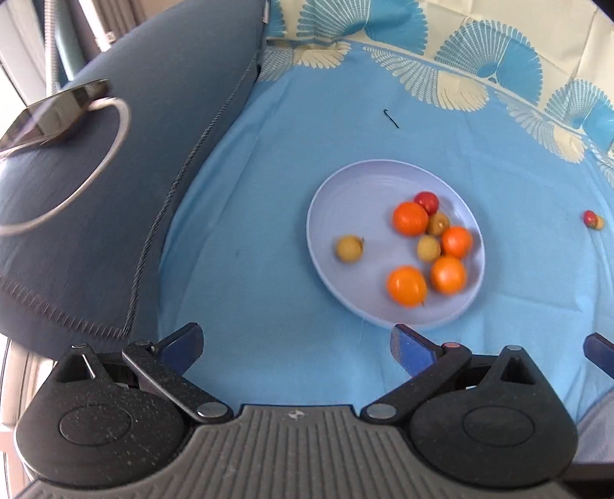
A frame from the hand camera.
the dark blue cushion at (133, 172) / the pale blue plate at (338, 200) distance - 207 mm
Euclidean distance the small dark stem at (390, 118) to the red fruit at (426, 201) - 170 mm
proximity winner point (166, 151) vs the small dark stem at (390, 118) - point (166, 151)
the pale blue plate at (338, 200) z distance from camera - 304 mm
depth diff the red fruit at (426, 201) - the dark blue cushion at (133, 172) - 82 mm
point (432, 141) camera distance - 372 mm
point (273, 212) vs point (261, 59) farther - point (261, 59)
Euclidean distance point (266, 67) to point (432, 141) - 324 mm
